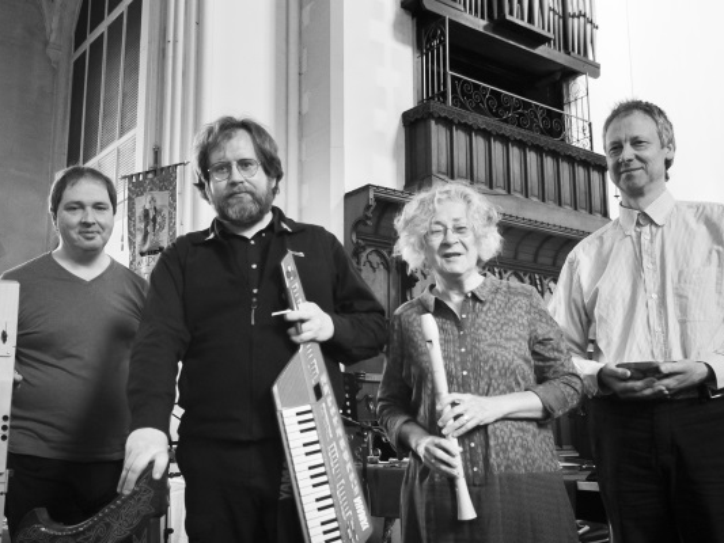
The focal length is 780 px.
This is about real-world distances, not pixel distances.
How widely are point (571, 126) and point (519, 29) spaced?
1294 mm

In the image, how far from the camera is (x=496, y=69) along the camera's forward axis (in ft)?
27.0

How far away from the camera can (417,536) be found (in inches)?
74.5

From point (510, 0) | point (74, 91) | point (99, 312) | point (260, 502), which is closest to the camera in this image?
point (260, 502)

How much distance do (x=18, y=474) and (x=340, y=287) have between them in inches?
45.4

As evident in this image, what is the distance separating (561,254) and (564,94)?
1.87 meters

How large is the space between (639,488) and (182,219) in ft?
15.5

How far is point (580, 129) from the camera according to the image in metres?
8.39

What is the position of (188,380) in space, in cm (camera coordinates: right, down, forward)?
(-42, 26, 186)

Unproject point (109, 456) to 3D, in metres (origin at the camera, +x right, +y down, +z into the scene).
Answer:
(-0.78, 0.57, 2.39)

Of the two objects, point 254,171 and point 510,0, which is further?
point 510,0

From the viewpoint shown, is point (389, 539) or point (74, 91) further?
point (74, 91)

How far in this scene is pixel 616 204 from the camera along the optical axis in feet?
27.8

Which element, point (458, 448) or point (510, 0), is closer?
point (458, 448)

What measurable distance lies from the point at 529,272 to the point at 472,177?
128 centimetres

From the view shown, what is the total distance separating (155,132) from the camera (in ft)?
21.8

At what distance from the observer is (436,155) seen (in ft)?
22.2

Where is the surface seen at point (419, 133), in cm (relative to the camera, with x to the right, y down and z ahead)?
(50, -122, 685)

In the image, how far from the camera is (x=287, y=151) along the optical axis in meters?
6.79

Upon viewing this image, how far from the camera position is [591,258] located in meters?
2.37

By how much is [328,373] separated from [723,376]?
0.99 metres

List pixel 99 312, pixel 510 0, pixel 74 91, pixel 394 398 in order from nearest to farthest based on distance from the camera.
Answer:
pixel 394 398
pixel 99 312
pixel 510 0
pixel 74 91

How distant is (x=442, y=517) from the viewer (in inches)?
71.8
